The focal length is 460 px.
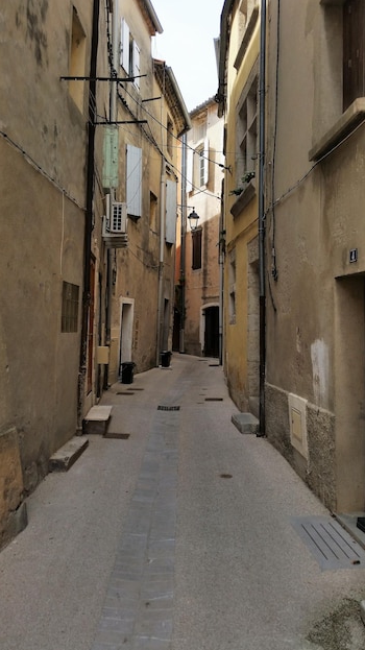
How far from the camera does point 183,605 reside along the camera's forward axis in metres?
2.78

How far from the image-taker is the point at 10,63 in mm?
3869

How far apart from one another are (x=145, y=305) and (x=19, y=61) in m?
12.5

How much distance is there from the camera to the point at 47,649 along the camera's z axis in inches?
93.5

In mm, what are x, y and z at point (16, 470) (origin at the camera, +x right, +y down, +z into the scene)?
(-1312, 1144, 3615)

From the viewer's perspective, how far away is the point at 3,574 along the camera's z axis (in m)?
3.07

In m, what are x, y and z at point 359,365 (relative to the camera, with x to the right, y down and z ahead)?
(1.58, 0.36, 4.09)

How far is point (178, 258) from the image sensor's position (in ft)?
87.1

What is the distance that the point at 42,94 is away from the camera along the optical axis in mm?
4642

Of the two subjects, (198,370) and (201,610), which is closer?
(201,610)

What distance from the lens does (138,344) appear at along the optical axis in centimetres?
1540

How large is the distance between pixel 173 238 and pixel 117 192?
7753mm

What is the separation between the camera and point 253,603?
2.80m

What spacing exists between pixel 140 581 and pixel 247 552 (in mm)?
865

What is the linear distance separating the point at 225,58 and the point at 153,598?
1370 centimetres

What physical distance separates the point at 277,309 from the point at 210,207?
60.8 ft

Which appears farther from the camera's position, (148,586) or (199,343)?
(199,343)

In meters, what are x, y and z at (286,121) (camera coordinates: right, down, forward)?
(1.33, -2.60, 5.85)

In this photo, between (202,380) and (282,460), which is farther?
(202,380)

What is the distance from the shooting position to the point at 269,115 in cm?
683

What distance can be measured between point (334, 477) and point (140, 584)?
1944 mm

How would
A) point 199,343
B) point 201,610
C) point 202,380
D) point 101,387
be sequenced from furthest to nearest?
point 199,343, point 202,380, point 101,387, point 201,610

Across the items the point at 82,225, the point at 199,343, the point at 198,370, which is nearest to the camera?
the point at 82,225
